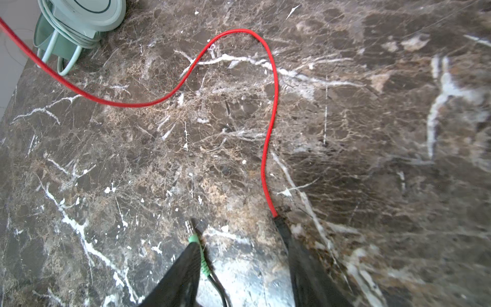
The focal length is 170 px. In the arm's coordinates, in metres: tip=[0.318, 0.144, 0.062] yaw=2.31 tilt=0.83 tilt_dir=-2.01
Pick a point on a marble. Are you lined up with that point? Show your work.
Marble: pixel (379, 166)
Where the gripper would land, going straight down: (267, 235)
Gap right in the picture ≈ 0.084 m
Gap up in the picture ≈ 0.046 m
Picture right, in the arm's axes = (cos(yaw), sin(yaw)) = (cos(2.31), sin(2.31)) = (-0.674, 0.739)
Picture up, in the arm's axes = (-sin(yaw), cos(yaw)) = (-0.739, -0.674)
Move = gap right * picture right + gap up * picture up = 0.084 * (-0.674, 0.739) + 0.046 * (-0.739, -0.674) = (-0.091, 0.031) m
Goal = tip + move = (0.318, 0.144) + (-0.091, 0.031) = (0.227, 0.175) m
Distance to move = sqrt((-0.091)^2 + 0.031^2) = 0.096 m
Lined up (within 0.02 m)? 0.096 >= 0.02, so no
